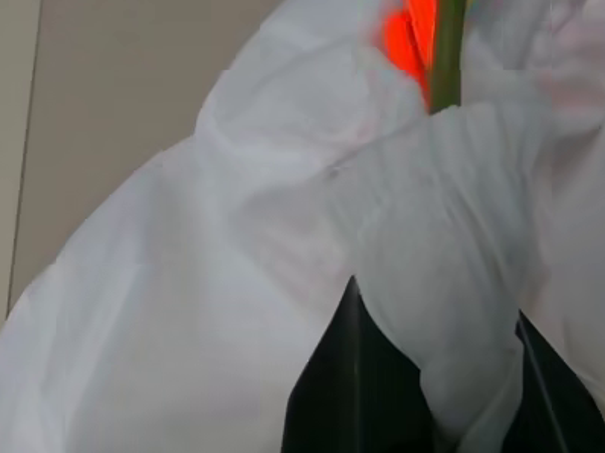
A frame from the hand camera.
- If I'm looking through this camera, how far away is the point at [437, 154]? A rough figure will do. Say it as you would aloud.
- six centimetres
- Report the point-to-point distance between the point at [487, 172] and the point at [345, 298]. A rough figure will do. Say it as you would aloud.
- two centimetres
- Please report the distance between the lens and the point at [479, 183]. A rough figure will do. Say it as you would aloud.
- six centimetres
